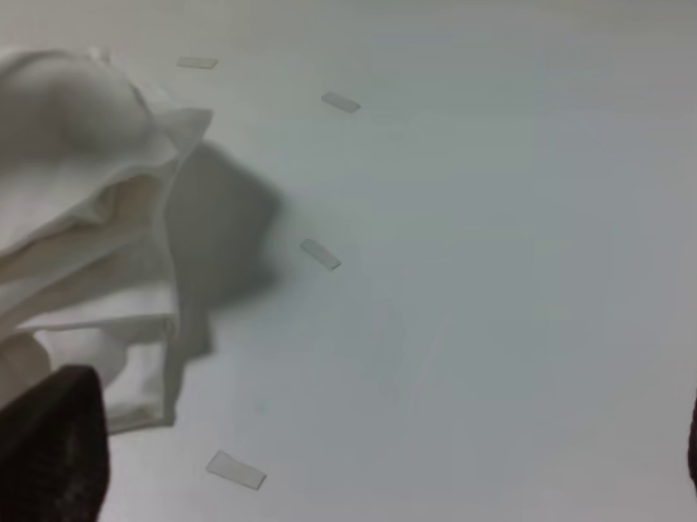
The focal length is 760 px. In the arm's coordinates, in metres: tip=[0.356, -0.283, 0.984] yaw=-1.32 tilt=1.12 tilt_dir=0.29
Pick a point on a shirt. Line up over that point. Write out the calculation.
Shirt: at (68, 207)
Going straight down, the gripper lands: below the image
Error right in the image ≈ -0.144 m
Error up in the image ≈ 0.171 m
Image right, in the arm's axes = (cos(yaw), sin(yaw)) = (cos(-1.32), sin(-1.32)) = (0.248, -0.969)
Image up, in the arm's axes = (-sin(yaw), cos(yaw)) = (0.969, 0.248)
Move = error right · image right + error up · image up = -0.144 · (0.248, -0.969) + 0.171 · (0.969, 0.248) = (0.130, 0.182) m
Goal = tip + move = (0.356, -0.283) + (0.130, 0.182) = (0.486, -0.101) m
Length of the move = √(0.130² + 0.182²) = 0.224 m
Lined up before the move (within 0.02 m)? 0.224 ≥ 0.02, so no
